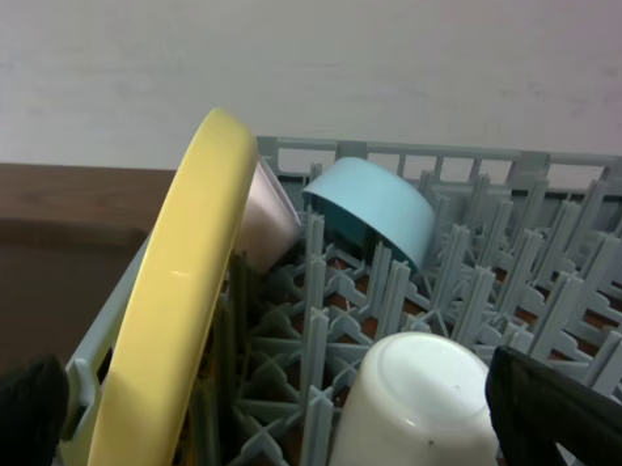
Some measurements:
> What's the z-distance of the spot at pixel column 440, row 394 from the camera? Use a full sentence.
From the look of it, the spot at pixel column 440, row 394 is 172 mm from the camera.
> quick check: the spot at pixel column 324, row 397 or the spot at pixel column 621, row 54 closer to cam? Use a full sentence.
For the spot at pixel column 324, row 397 versus the spot at pixel column 621, row 54, closer to the camera is the spot at pixel column 324, row 397.
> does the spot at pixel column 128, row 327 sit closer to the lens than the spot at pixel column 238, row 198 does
Yep.
